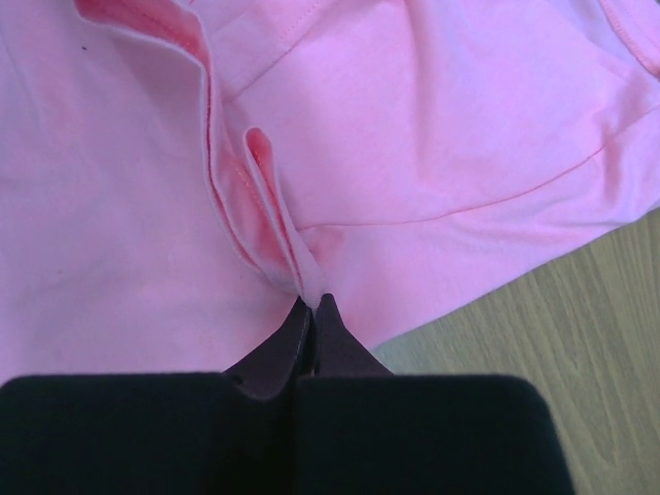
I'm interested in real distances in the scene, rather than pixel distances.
The straight-line distance between pixel 557,159 and pixel 310,172 is 4.9 inches.
In camera coordinates, pixel 486,325 has a depth of 8.7 inches.
The camera sees pixel 238,345 at a depth of 7.8 inches.
From the lens, pixel 596,80 is about 8.1 inches away.
